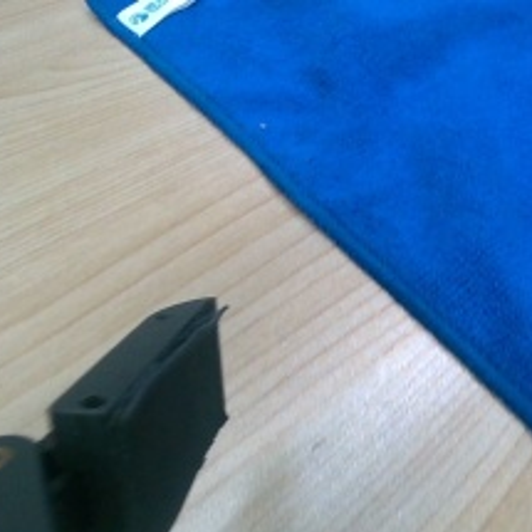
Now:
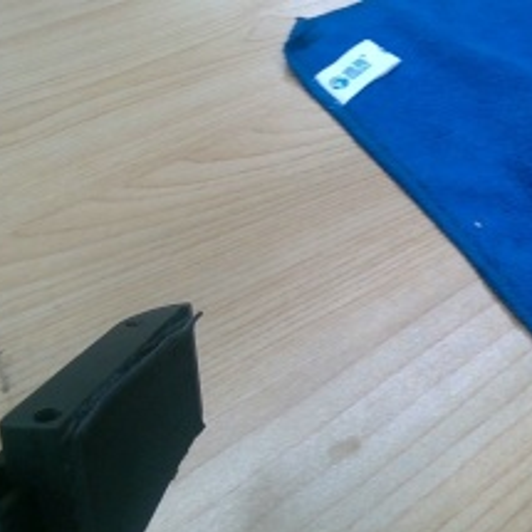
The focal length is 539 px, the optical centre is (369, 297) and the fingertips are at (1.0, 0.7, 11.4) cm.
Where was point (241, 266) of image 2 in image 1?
[10, 187]
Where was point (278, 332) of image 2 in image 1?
[38, 243]
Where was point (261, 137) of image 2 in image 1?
[53, 73]
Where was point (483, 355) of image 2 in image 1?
[255, 245]
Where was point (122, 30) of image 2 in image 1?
out of view
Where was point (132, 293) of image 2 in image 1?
out of view
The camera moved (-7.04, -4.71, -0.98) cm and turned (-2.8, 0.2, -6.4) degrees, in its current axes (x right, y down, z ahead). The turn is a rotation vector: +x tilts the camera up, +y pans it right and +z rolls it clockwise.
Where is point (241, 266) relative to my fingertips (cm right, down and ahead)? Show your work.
In image 1: (10, 187)
Lens distortion: small
Corrected for the turn = (10, 187) rotated by (2.8, -0.2, 6.4) degrees = (19, 119)
Disparity in x = 19 - 241 = -222 px
Pixels from centre = 19 - 369 = -350 px
Depth = (focal length × move right - pixels from centre × move ahead) / disparity = (539 × (-7.04) - (-350) × (-0.98)) / (-222) = (-3794.56 - 343) / (-222) = -4137.56 / (-222) = 18.6 cm
Right of the camera = (x - centre x) × depth / focal length = (241 - 369) × 18.6 / 539 = -4.4 cm
Down from the camera = (y - centre y) × depth / focal length = (266 - 297) × 18.6 / 539 = -1.1 cm
From the fingertips = (right, down, depth) - fingertips = (-4.4, -1.1, 18.6) - (1.0, 0.7, 11.4) = (-5.4, -1.8, 7.2) cm
Between the fingers? no
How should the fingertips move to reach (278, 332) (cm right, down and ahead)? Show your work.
In image 1: (38, 243)
Lens distortion: small
Corrected for the turn = (38, 243) rotated by (2.8, -0.2, 6.4) degrees = (42, 179)
Disparity in x = 42 - 278 = -236 px
Pixels from centre = 42 - 369 = -327 px
Depth = (focal length × move right - pixels from centre × move ahead) / disparity = (539 × (-7.04) - (-327) × (-0.98)) / (-236) = (-3794.56 - 320.46) / (-236) = -4115.02 / (-236) = 17.4 cm
Right of the camera = (x - centre x) × depth / focal length = (278 - 369) × 17.4 / 539 = -2.9 cm
Down from the camera = (y - centre y) × depth / focal length = (332 - 297) × 17.4 / 539 = 1.1 cm
From the fingertips = (right, down, depth) - fingertips = (-2.9, 1.1, 17.4) - (1.0, 0.7, 11.4) = (-3.9, 0.4, 6.0) cm
Between the fingers? no
